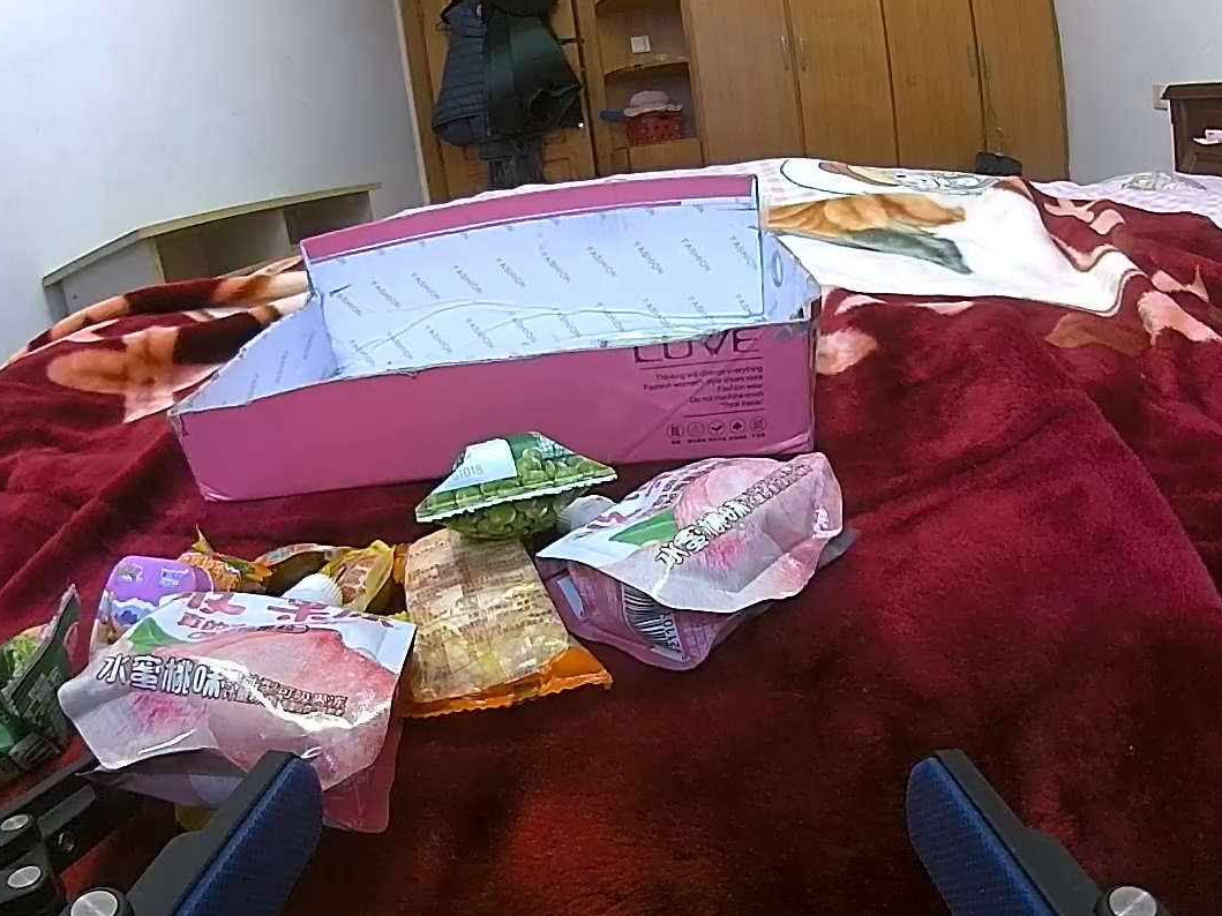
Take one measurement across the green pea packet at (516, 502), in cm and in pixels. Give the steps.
Physical span ≈ 3.2 cm
Edges: (516, 434), (516, 540)
Span in pixels = 540 − 434 = 106 px
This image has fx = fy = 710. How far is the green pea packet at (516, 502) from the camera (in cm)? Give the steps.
Depth = focal length × physical span ÷ span in pixels = 710 × 3.2 ÷ 106 = 21.4 cm
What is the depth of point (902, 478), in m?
0.225
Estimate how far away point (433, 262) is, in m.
0.383
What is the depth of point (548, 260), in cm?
38.0
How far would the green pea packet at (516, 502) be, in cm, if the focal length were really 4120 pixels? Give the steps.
Depth = focal length × physical span ÷ span in pixels = 4120 × 3.2 ÷ 106 = 124.4 cm
